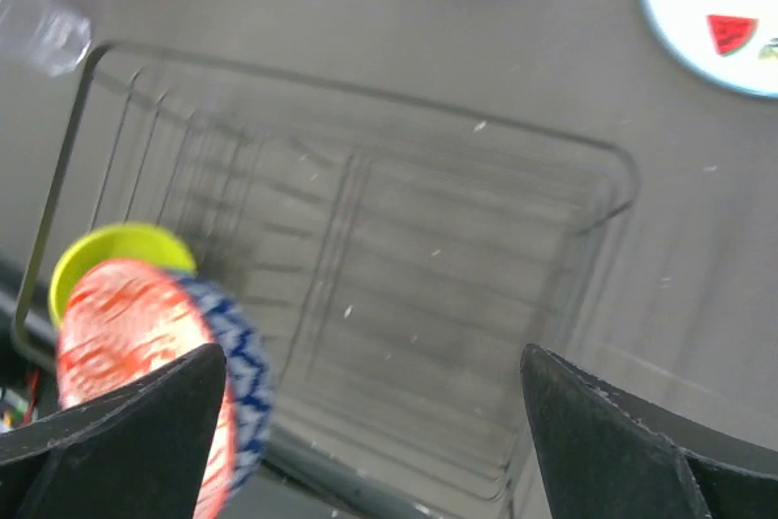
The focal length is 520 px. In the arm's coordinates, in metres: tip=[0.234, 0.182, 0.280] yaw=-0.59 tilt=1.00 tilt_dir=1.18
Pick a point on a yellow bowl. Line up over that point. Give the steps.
Yellow bowl: at (142, 241)
Where the gripper would land: (476, 343)
Gap right in the picture ≈ -0.256 m
Gap up in the picture ≈ 0.079 m
Picture right, in the arm's axes = (cos(yaw), sin(yaw)) = (cos(-0.59), sin(-0.59)) = (0.831, -0.556)
Picture up, in the arm's axes = (-sin(yaw), cos(yaw)) = (0.556, 0.831)
Move = gap right × picture right + gap up × picture up = -0.256 × (0.831, -0.556) + 0.079 × (0.556, 0.831) = (-0.169, 0.208) m
Target = tip + move = (0.234, 0.182) + (-0.169, 0.208) = (0.065, 0.390) m
Distance to move = √((-0.169)² + 0.208²) = 0.268 m
Lined up to begin with (within 0.02 m)? 0.268 ≥ 0.02, so no
